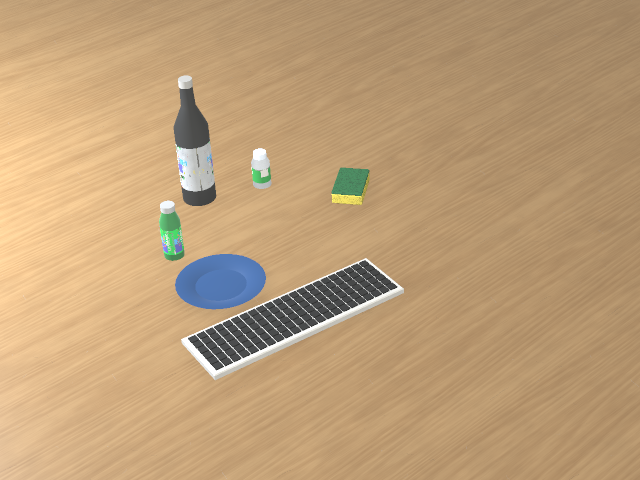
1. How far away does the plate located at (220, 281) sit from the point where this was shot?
The plate located at (220, 281) is at a depth of 2.38 meters.
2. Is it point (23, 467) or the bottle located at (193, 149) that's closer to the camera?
The nearer to the camera, of point (23, 467) and the bottle located at (193, 149), is point (23, 467).
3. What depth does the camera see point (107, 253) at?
The depth at point (107, 253) is 2.49 meters.
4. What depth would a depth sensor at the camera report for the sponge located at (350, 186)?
The sponge located at (350, 186) sits 2.60 meters from the camera.
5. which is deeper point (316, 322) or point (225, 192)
Out of point (316, 322) and point (225, 192), the one further from the camera is point (225, 192).
